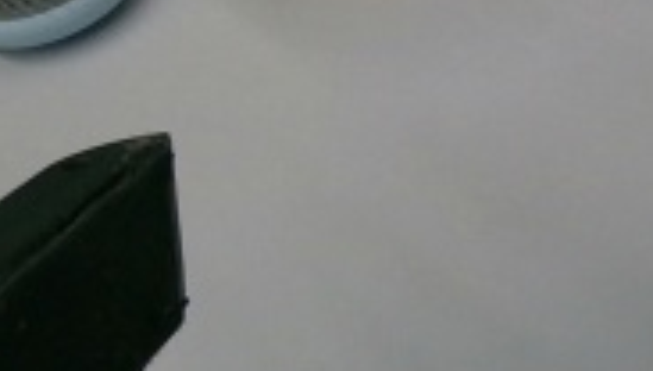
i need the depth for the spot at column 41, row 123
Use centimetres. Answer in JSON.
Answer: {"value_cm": 28.8}
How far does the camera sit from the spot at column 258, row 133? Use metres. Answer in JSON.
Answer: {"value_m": 0.261}
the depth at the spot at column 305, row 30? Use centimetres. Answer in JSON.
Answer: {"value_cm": 28.8}
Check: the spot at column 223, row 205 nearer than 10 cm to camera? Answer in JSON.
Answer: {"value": false}
